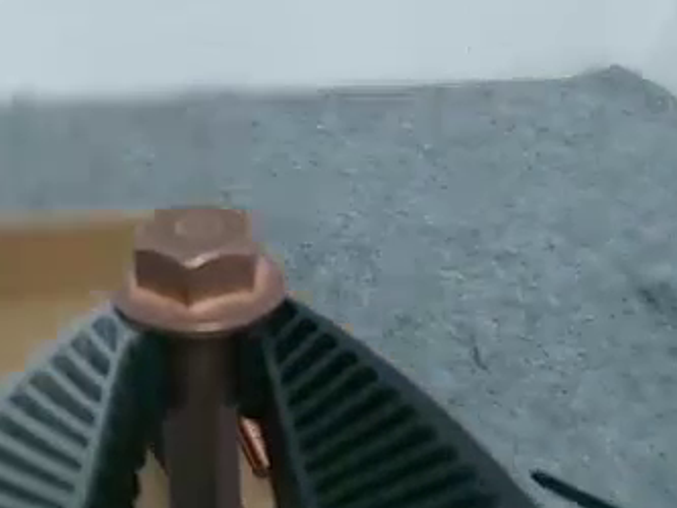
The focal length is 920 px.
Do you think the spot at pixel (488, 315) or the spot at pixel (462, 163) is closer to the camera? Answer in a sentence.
For the spot at pixel (488, 315) versus the spot at pixel (462, 163), closer to the camera is the spot at pixel (488, 315).
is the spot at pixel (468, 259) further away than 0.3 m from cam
yes
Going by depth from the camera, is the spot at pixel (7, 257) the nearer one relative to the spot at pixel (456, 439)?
no
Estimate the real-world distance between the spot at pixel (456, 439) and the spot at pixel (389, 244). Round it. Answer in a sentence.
Going straight from the spot at pixel (456, 439) to the spot at pixel (389, 244) covers 0.38 m.
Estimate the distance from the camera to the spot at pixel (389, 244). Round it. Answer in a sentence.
The z-distance from the camera to the spot at pixel (389, 244) is 0.47 m.
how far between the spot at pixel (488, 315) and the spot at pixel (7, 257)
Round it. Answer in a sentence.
A straight line from the spot at pixel (488, 315) to the spot at pixel (7, 257) would be 0.23 m long.
